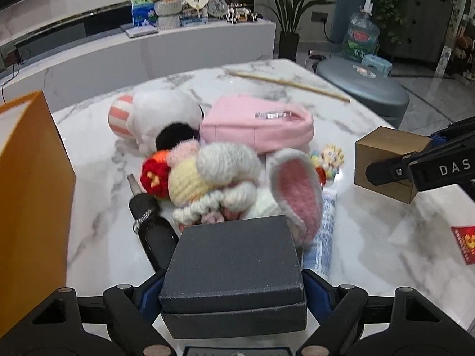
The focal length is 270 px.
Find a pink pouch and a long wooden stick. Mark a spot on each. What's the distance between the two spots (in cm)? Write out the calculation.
Pink pouch: pixel (266, 126), depth ≈ 26.4 cm
Long wooden stick: pixel (236, 74), depth ≈ 46.2 cm
Gap in the image plane ≈ 17.3 cm
Depth gap = 46.2 - 26.4 = 19.8 cm
Distance = √(gap in the image plane² + depth gap²) = √(17.3² + 19.8²) = 26.3 cm
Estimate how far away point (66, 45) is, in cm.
104.8
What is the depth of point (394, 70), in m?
1.878
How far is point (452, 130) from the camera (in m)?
0.182
